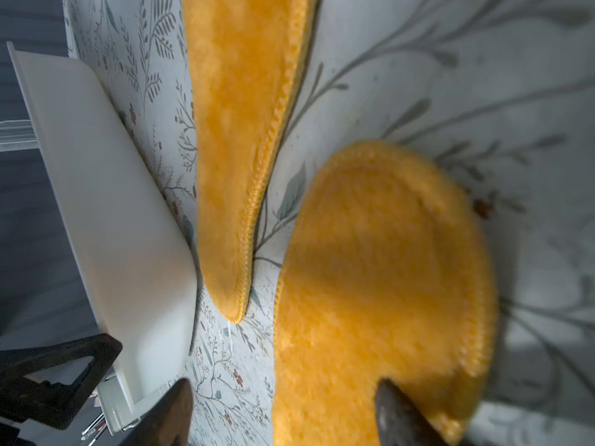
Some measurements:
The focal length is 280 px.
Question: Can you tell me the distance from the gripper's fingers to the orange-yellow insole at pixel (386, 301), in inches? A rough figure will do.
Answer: I'd put it at 2 in.

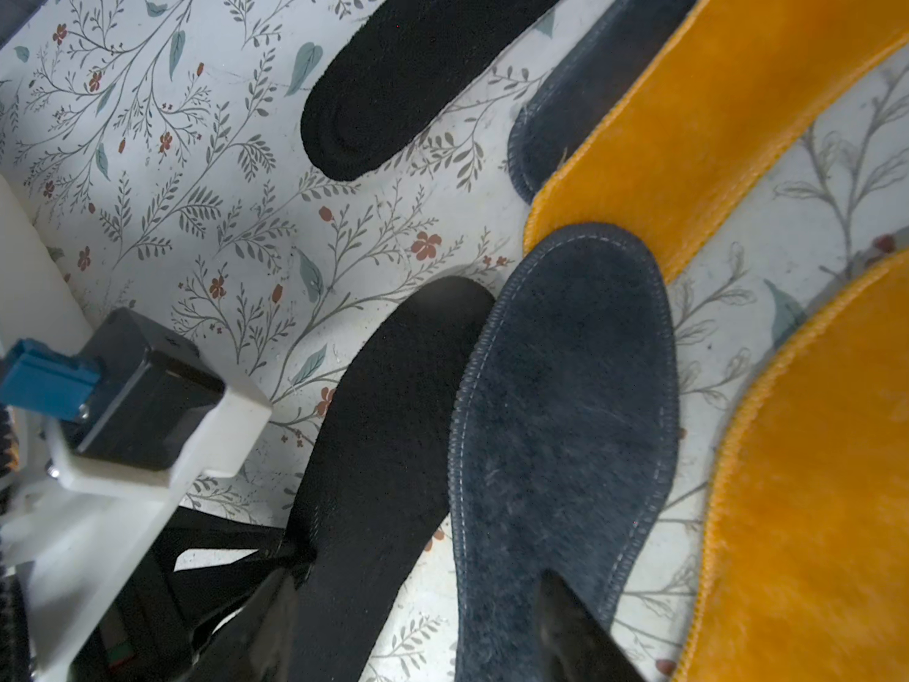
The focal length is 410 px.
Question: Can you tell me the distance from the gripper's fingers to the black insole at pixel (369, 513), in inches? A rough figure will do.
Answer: I'd put it at 4 in.

